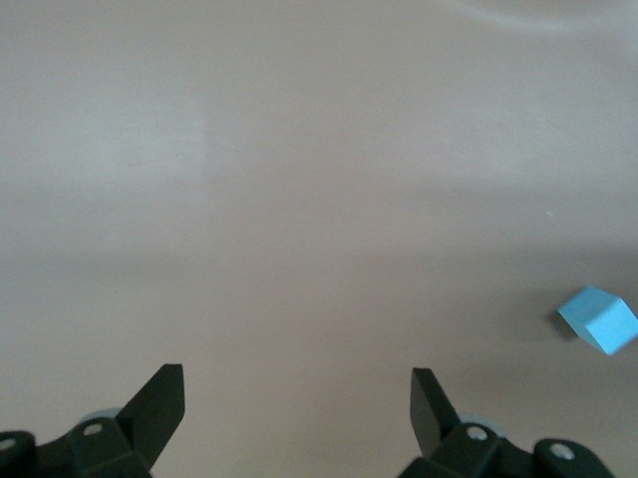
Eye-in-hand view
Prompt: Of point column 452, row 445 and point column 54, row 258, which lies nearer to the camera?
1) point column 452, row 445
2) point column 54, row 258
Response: 1)

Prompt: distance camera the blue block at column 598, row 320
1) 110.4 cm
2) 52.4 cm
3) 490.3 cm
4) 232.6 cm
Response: 2)

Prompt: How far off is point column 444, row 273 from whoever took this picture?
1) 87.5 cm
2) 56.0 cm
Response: 2)

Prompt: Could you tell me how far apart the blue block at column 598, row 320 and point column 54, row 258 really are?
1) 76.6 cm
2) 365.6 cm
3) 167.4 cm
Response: 1)

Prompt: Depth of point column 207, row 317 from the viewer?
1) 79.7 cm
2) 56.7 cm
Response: 2)

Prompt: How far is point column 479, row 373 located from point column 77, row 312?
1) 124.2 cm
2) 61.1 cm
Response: 2)

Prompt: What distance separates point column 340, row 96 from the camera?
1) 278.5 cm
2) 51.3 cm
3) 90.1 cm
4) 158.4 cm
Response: 2)

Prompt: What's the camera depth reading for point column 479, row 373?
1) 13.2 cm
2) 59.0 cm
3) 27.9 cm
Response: 2)

